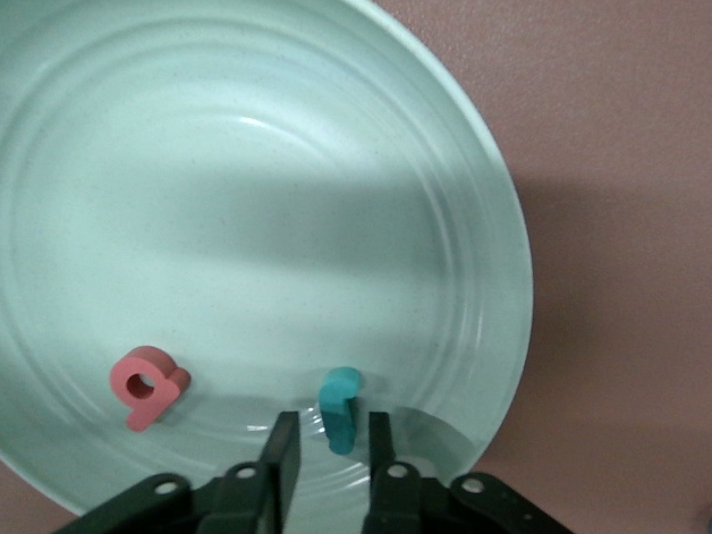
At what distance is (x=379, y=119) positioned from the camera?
5.07 inches

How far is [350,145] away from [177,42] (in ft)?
0.19

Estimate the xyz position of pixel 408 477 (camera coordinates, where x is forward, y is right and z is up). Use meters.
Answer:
(0.114, 0.014, -0.055)

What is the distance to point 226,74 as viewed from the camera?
13.2 centimetres

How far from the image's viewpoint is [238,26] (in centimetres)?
12.3

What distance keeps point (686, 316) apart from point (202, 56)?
0.18 meters

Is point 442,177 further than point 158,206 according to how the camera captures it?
No

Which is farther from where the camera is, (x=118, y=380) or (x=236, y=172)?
(x=118, y=380)

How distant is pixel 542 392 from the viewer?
0.520 feet

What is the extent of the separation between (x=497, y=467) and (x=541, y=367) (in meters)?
0.05

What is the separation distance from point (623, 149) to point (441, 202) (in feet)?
0.19

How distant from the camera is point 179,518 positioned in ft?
0.35

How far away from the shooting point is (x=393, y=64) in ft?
0.37

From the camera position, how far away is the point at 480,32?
0.415ft

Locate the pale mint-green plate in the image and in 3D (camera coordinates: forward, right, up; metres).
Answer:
(469,197), at (0.123, 0.032, 0.019)

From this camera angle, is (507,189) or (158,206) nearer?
(507,189)

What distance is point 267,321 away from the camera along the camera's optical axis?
0.510ft

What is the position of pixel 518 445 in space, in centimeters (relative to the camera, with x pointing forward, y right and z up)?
(16.6, 6.2, -6.8)
